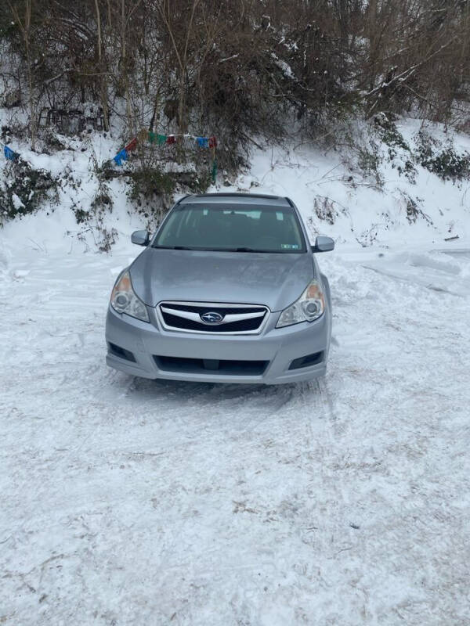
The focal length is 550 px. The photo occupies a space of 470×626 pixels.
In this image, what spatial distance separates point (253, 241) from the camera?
5.43m

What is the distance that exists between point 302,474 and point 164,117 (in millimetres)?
11195

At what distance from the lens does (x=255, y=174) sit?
535 inches

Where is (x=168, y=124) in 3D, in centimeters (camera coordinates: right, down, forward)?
(-155, -440, 1296)

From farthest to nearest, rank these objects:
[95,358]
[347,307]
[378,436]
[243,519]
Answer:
[347,307], [95,358], [378,436], [243,519]

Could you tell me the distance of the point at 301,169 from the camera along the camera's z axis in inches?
553

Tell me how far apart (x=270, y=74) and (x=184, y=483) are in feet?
40.5

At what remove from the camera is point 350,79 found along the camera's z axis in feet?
47.5

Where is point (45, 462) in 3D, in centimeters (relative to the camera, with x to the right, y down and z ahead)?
(-118, 93, 347)

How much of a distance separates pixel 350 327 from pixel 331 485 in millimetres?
3370

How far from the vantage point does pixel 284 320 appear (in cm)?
420

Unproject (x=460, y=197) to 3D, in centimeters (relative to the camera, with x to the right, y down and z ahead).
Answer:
(616, -315, 1510)

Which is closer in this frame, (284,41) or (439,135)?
(284,41)

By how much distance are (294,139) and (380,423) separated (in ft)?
39.6

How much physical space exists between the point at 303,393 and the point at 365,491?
1.47m

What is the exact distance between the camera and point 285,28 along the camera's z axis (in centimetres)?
1380

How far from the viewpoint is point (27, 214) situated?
1082 centimetres

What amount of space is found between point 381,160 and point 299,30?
3906 millimetres

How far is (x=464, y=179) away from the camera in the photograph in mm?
15656

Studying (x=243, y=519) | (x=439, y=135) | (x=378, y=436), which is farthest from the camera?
(x=439, y=135)

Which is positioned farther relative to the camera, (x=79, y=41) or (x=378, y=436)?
(x=79, y=41)

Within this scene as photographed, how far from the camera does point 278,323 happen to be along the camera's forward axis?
13.7ft

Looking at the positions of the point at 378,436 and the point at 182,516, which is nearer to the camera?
the point at 182,516
